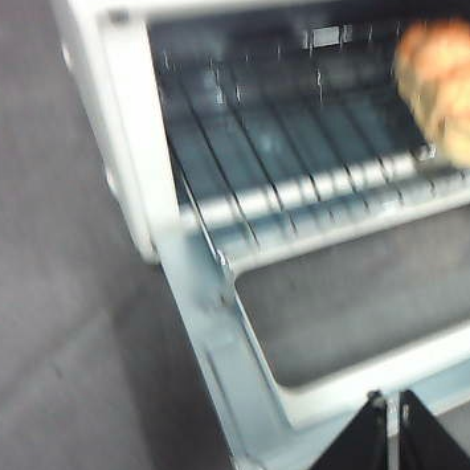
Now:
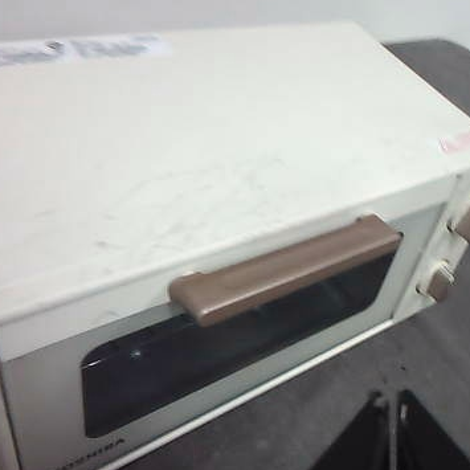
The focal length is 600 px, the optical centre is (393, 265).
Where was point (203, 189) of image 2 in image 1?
out of view
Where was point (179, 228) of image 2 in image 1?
out of view
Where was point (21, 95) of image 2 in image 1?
out of view
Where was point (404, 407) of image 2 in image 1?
on the gripper
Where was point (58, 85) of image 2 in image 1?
out of view
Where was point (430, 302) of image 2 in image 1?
out of view
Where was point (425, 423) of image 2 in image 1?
on the gripper
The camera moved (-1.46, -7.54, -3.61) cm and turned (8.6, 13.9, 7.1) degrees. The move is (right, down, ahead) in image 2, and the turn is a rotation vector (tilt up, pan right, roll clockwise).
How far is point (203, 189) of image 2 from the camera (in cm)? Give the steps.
Match in image 1: out of view, so can't triangulate
Depth ~ 31.8 cm
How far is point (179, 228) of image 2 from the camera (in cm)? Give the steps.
Match in image 1: out of view, so can't triangulate
Depth ~ 29.5 cm
